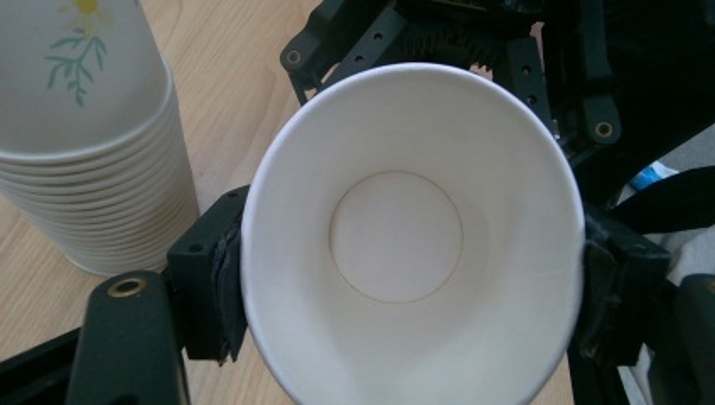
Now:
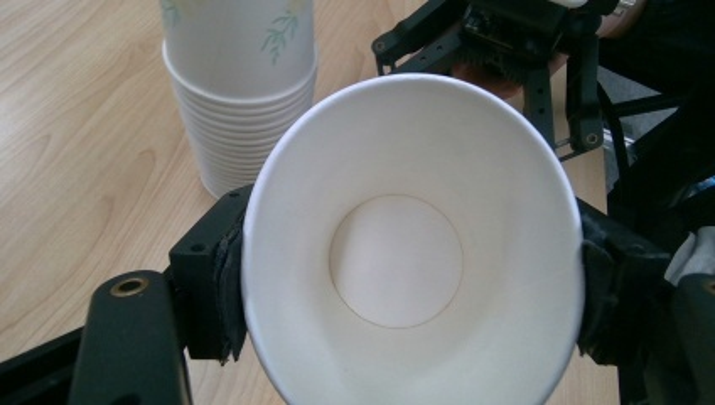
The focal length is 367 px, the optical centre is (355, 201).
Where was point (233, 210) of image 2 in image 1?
on the gripper
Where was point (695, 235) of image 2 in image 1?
hidden
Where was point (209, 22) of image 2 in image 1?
out of view
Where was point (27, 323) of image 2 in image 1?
out of view
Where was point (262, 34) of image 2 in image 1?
[40, 65]
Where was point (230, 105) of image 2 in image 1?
[31, 164]
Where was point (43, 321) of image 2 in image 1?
out of view
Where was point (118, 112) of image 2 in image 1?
out of view
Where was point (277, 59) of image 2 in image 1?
[85, 98]
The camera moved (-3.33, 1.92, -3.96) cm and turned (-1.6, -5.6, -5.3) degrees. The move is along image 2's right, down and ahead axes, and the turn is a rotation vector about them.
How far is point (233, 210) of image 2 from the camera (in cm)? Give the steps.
Match in image 1: it moves with the camera, so can't triangulate
Depth ≈ 7.4 cm
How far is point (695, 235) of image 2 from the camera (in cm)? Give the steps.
Match in image 1: hidden, so can't triangulate
Depth ≈ 32.0 cm
